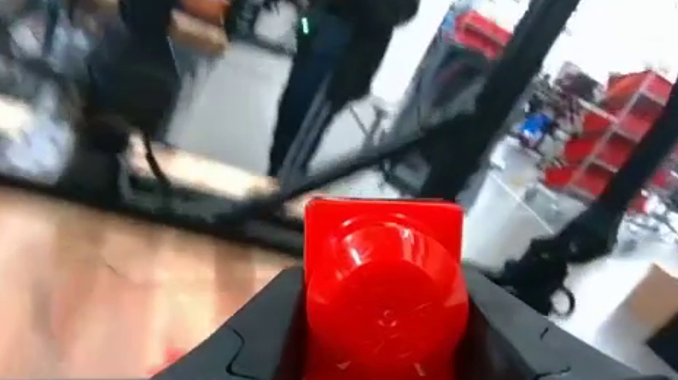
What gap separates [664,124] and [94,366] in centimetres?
64.6

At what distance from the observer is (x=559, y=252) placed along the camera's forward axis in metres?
0.66

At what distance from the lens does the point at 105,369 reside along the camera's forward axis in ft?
1.07

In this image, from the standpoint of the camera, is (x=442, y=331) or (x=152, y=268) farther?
(x=152, y=268)

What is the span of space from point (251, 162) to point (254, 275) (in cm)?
232.4

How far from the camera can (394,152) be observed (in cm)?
51.4

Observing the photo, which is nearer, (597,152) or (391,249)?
(391,249)

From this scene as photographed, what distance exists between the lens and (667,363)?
2924 mm

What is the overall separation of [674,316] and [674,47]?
2519mm

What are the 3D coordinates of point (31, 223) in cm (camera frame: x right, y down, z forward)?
(-27.9, 3.0, 41.8)

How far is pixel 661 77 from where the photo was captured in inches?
165.22

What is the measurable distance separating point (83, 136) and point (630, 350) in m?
3.34

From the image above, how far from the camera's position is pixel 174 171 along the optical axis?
1.919 feet

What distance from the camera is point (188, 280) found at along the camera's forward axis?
44.3cm

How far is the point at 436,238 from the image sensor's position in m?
0.09

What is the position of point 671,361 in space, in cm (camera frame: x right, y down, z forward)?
(206.1, 106.8, 289.9)

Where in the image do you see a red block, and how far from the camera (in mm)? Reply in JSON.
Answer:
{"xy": [387, 293], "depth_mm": 79}

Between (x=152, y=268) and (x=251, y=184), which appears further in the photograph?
(x=251, y=184)
